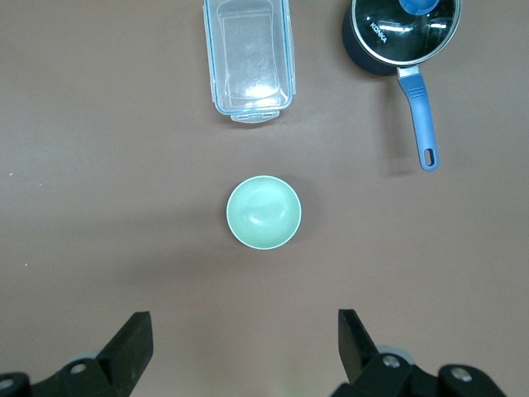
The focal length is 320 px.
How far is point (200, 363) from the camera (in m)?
0.662
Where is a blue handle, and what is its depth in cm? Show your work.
Pixel: (412, 84)
Opposite edges: (409, 75), (434, 169)
Size in the image = sqrt((434 - 409)^2 + (169 - 75)^2) = 97 px
Real size ≈ 16.0 cm
Distance from the camera = focal length * real size / size in the image = 320 * 16.0 / 97 = 52.8 cm
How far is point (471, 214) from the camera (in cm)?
62.1
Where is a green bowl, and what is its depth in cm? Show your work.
Pixel: (263, 210)
Opposite edges: (226, 212), (301, 212)
Size in the image = 301 - 226 = 75 px
Real size ≈ 13.7 cm
Distance from the camera = focal length * real size / size in the image = 320 * 13.7 / 75 = 58.5 cm
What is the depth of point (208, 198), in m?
0.621
